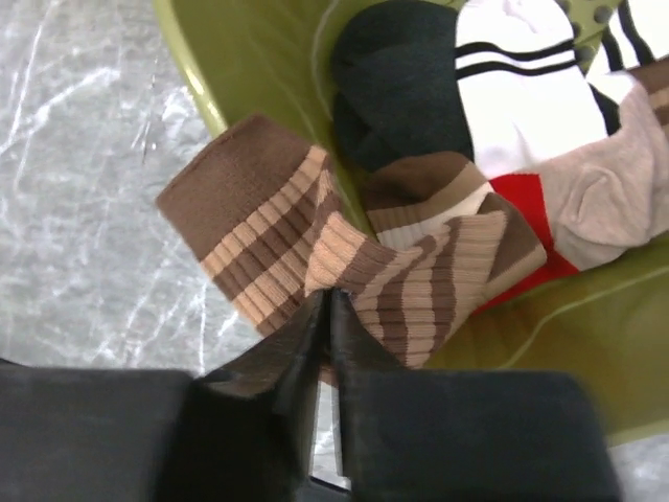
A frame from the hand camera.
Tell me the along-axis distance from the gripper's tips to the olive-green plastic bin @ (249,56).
119 millimeters
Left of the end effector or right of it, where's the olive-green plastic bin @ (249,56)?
Left
